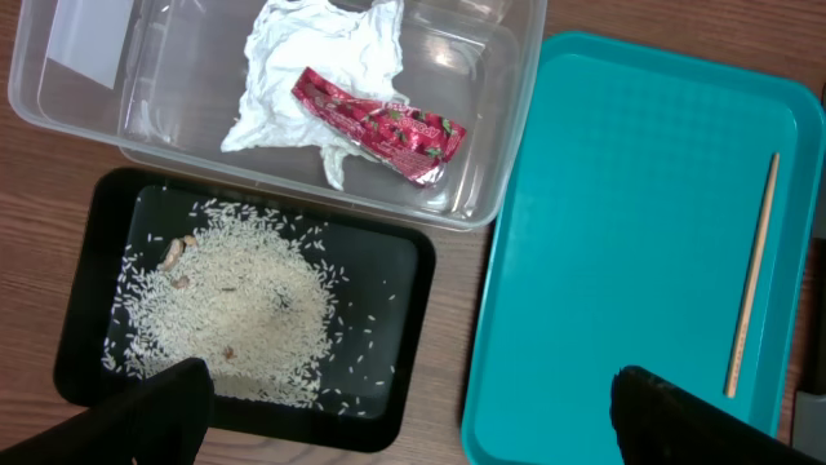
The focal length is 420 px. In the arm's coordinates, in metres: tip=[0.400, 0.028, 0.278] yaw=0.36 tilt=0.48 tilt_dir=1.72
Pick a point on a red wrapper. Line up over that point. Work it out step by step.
Red wrapper: pixel (411, 137)
Going straight down, the gripper lands at: (379, 275)
Error right in the image: about 0.023 m
Error up in the image: about 0.114 m
Image right, in the arm's axes = (cos(yaw), sin(yaw)) = (cos(0.36), sin(0.36)) = (0.936, 0.352)
Image up, in the arm's axes = (-sin(yaw), cos(yaw)) = (-0.352, 0.936)
Move = error right * image right + error up * image up = 0.023 * (0.936, 0.352) + 0.114 * (-0.352, 0.936) = (-0.019, 0.115) m
Target = tip + move = (0.400, 0.028) + (-0.019, 0.115) = (0.381, 0.143) m
Distance to move = sqrt((-0.019)^2 + 0.115^2) = 0.117 m
Lined up before the move (within 0.02 m)? 0.117 >= 0.02, so no
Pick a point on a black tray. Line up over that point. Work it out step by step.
Black tray: pixel (385, 252)
Going straight down, the gripper lands at: (379, 275)
Error right in the image: about 0.005 m
Error up in the image: about 0.021 m
Image right, in the arm's axes = (cos(yaw), sin(yaw)) = (cos(0.36), sin(0.36)) = (0.936, 0.352)
Image up, in the arm's axes = (-sin(yaw), cos(yaw)) = (-0.352, 0.936)
Move = error right * image right + error up * image up = 0.005 * (0.936, 0.352) + 0.021 * (-0.352, 0.936) = (-0.003, 0.021) m
Target = tip + move = (0.400, 0.028) + (-0.003, 0.021) = (0.397, 0.049) m
Distance to move = sqrt((-0.003)^2 + 0.021^2) = 0.021 m
Lined up before the move (within 0.02 m)? 0.021 >= 0.02, so no
